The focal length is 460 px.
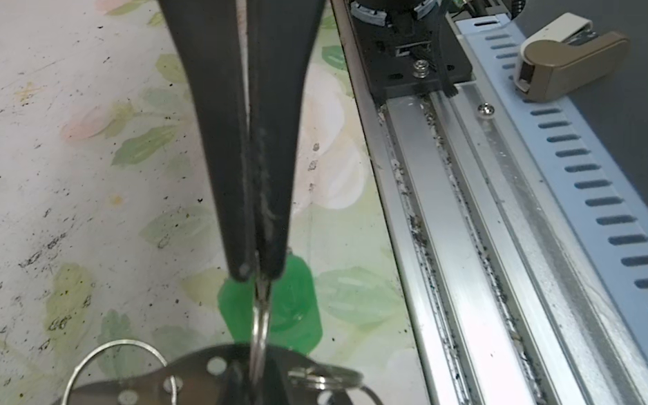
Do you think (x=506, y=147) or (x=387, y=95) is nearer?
(x=506, y=147)

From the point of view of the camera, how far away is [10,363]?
0.814 feet

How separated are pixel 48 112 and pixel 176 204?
17.1 cm

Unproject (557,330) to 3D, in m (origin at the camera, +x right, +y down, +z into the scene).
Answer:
(0.105, 0.052, 0.245)

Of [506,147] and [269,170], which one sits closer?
[269,170]

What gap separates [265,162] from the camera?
0.087 m

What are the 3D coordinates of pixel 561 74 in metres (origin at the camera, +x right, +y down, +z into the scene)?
(0.146, -0.078, 0.308)

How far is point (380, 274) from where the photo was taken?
267 millimetres

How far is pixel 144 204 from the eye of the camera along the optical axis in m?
0.302

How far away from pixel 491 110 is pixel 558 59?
4.8 cm

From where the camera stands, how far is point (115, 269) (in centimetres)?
27.7

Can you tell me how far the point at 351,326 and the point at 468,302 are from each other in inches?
2.37

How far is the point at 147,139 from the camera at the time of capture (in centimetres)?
33.8

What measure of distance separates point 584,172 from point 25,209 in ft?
1.183

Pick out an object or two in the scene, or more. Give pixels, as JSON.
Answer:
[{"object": "green tag", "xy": [293, 305]}]

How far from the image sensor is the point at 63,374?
24.3cm

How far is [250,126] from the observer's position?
0.282 ft

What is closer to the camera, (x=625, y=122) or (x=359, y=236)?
(x=359, y=236)
